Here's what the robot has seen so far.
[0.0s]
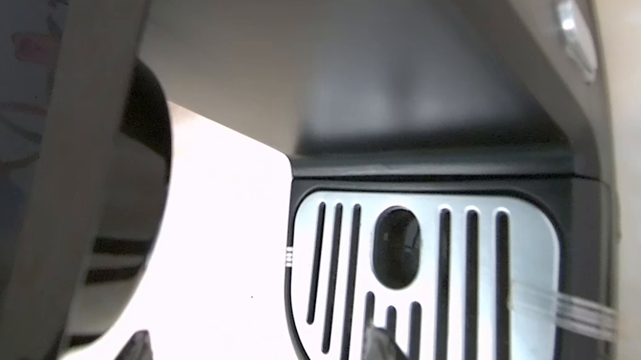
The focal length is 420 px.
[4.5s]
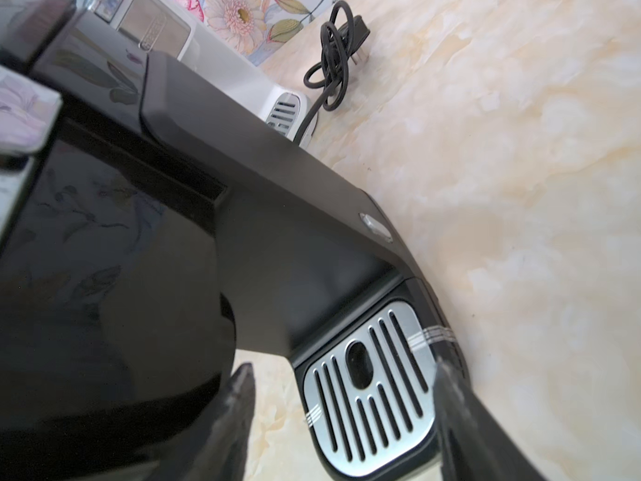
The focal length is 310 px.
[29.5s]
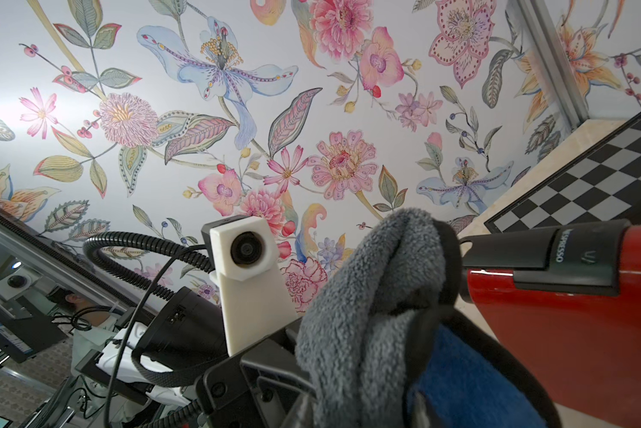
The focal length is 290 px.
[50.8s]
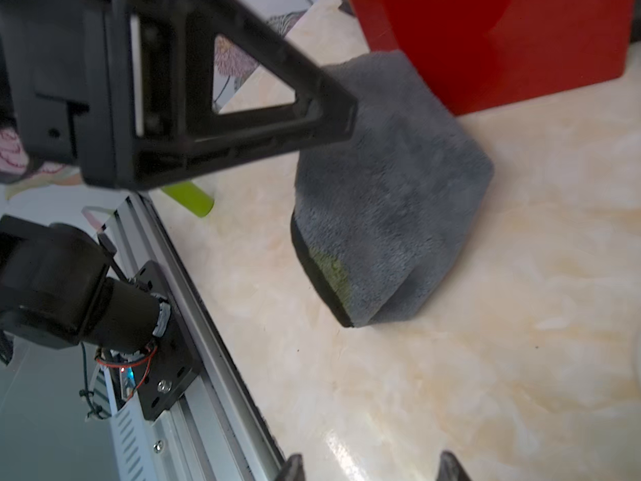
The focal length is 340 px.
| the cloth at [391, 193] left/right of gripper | right |
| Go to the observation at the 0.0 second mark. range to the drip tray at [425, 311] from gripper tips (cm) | 8.0 |
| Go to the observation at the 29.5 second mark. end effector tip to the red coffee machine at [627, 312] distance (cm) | 21.1 |
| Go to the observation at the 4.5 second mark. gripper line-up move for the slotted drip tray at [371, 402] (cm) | right by 1.6 / down by 9.9 |
